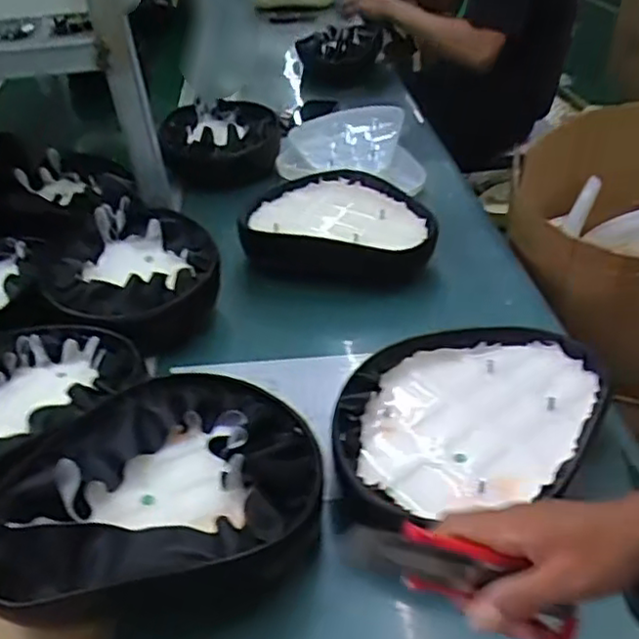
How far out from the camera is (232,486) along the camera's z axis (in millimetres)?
566

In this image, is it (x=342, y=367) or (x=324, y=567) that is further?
(x=342, y=367)

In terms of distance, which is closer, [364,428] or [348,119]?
[364,428]

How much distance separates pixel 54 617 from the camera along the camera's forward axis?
19.15 inches

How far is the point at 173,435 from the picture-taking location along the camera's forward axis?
0.61 metres

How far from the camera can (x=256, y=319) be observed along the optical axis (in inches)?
37.95

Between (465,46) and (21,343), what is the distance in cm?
119.2

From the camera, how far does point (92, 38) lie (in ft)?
2.93

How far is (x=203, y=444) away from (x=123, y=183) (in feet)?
2.03

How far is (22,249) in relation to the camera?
2.998 ft

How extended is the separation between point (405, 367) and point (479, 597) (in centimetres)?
33.6

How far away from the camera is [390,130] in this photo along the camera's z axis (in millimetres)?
1336

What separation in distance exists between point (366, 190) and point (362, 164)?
19.9 cm

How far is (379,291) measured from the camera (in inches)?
35.49

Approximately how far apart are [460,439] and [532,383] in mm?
106

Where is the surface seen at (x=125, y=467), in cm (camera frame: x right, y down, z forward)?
(-16.7, 12.8, 57.1)

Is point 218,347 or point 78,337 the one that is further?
point 218,347

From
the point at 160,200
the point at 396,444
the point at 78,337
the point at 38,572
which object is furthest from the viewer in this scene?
the point at 160,200

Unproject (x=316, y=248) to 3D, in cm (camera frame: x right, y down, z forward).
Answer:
(-0.5, -9.3, 87.2)

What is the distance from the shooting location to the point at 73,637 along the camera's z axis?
0.51m

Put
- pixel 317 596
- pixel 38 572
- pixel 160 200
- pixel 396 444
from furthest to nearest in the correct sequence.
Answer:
pixel 160 200
pixel 396 444
pixel 317 596
pixel 38 572

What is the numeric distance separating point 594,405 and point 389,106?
91.9cm

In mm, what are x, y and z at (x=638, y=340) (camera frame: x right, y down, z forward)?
(424, 28, 879)
